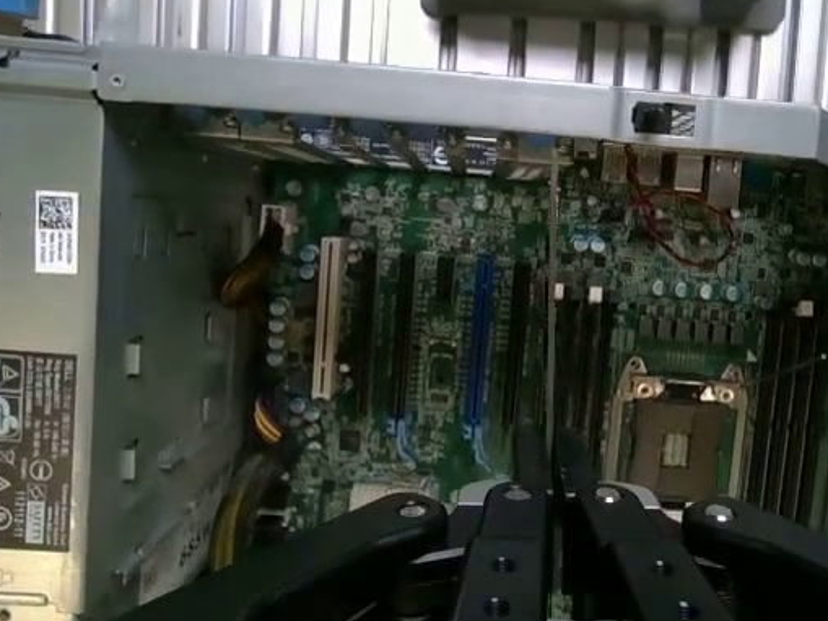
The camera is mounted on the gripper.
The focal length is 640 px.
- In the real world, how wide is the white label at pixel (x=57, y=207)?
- about 1.3 cm
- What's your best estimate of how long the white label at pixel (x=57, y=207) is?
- about 2.6 cm
